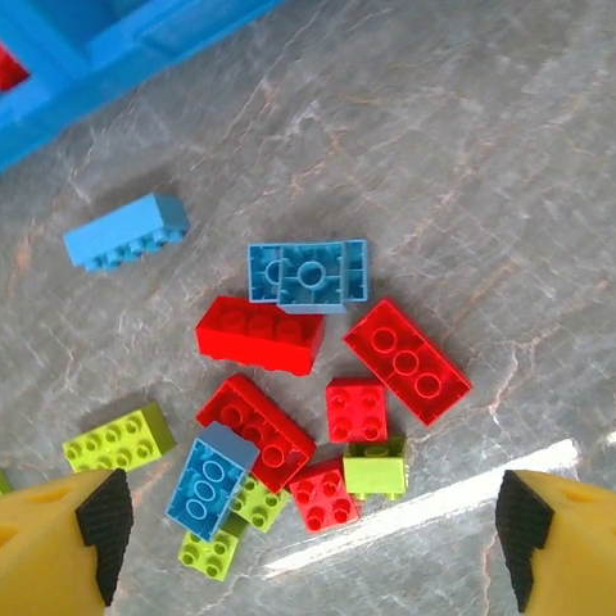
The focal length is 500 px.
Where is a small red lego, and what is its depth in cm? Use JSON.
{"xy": [325, 494], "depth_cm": 27.5}
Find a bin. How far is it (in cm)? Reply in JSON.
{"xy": [87, 77], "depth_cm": 25.1}
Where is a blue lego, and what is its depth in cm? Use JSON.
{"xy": [207, 478], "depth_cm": 27.9}
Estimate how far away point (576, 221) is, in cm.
25.3
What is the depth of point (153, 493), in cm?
32.6
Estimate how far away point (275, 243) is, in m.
0.292
